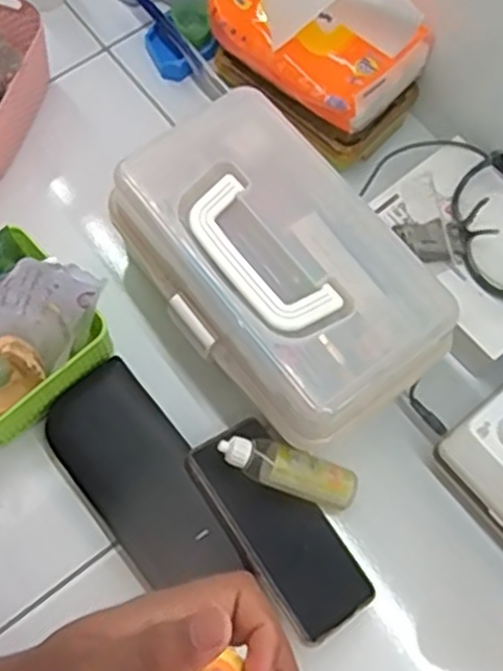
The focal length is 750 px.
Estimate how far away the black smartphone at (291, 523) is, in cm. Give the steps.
Opposite edges: (217, 435), (344, 623)
Real size across the line of sight ~ 16.8 cm
Size in pixels = sqrt((344 - 217)**2 + (623 - 435)**2) = 227 px
Distance = focal length * real size / size in pixels = 750 * 16.8 / 227 = 55.5 cm
